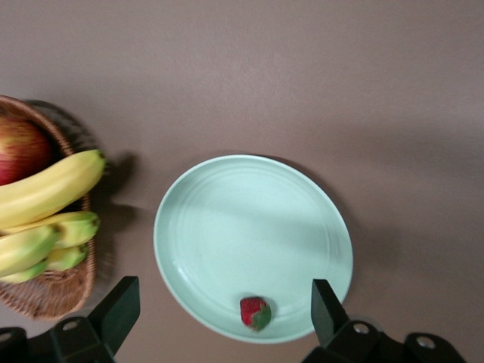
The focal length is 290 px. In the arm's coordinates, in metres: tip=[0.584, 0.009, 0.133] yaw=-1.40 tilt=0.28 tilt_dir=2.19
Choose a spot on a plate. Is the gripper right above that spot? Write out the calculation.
Plate: at (249, 227)
Spot straight below the gripper: (268, 218)
Error right in the image ≈ -0.019 m
Error up in the image ≈ -0.011 m
Image right, in the arm's axes = (cos(yaw), sin(yaw)) = (cos(-1.40), sin(-1.40)) = (0.170, -0.985)
Image up, in the arm's axes = (-sin(yaw), cos(yaw)) = (0.985, 0.170)
Move = error right · image right + error up · image up = -0.019 · (0.170, -0.985) + (-0.011) · (0.985, 0.170) = (-0.014, 0.017) m
Target = tip + move = (0.584, 0.009) + (-0.014, 0.017) = (0.570, 0.026) m
Distance to move = √((-0.014)² + 0.017²) = 0.022 m
Lined up (within 0.02 m)? 0.022 ≥ 0.02, so no
